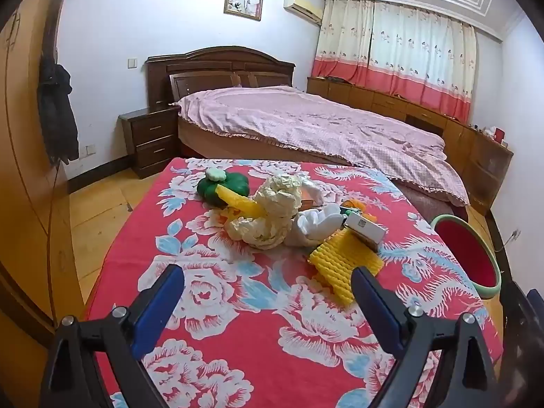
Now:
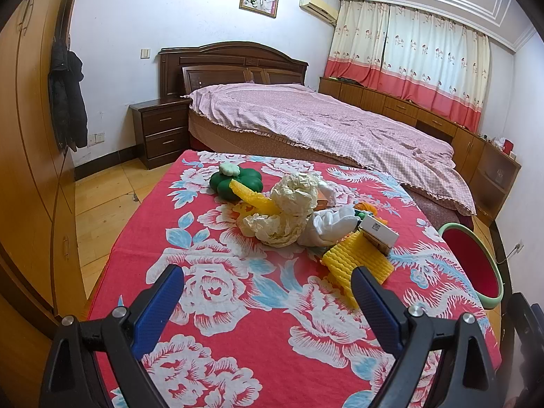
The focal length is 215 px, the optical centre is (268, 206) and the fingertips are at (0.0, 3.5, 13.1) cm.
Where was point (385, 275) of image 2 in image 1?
[374, 271]
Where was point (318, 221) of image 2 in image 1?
[303, 221]
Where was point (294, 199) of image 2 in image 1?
[277, 200]
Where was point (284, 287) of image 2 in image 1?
[272, 288]
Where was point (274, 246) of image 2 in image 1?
[262, 248]
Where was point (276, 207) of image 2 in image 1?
[262, 209]
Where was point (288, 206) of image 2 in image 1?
[273, 208]
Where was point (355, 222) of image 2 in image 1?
[340, 220]
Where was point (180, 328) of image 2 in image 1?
[172, 333]
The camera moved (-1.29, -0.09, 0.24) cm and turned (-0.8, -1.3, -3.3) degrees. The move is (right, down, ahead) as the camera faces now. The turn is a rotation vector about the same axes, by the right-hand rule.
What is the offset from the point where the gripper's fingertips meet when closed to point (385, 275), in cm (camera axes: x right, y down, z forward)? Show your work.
In image 1: (374, 271)
Lens distortion: too large to triangulate
Estimated depth ≈ 22.3 cm
Right of the camera ≈ 14.1 cm
Down from the camera ≈ 8.4 cm
From the fingertips = (right, down, depth) − fingertips = (14.1, 8.4, 22.3) − (0.0, 3.5, 13.1) = (14.1, 4.9, 9.2) cm
Between the fingers? no
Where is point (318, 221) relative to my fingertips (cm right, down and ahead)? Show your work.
In image 1: (303, 221)
Lens distortion: too large to triangulate
Estimated depth ≈ 23.8 cm
Right of the camera ≈ 5.7 cm
Down from the camera ≈ 1.6 cm
From the fingertips = (right, down, depth) − fingertips = (5.7, 1.6, 23.8) − (0.0, 3.5, 13.1) = (5.7, -1.9, 10.7) cm
Between the fingers? no
